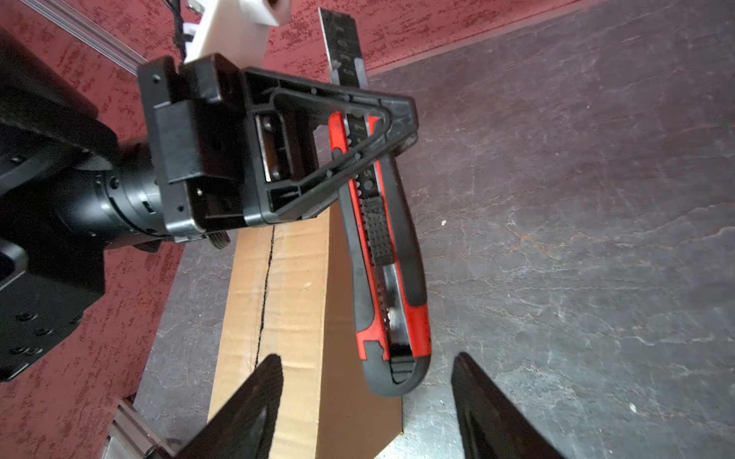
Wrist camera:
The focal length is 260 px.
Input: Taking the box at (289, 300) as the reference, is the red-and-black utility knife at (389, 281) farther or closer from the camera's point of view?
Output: closer
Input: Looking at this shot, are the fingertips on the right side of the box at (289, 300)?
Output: yes
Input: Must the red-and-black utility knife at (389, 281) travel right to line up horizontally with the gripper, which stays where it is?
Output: no
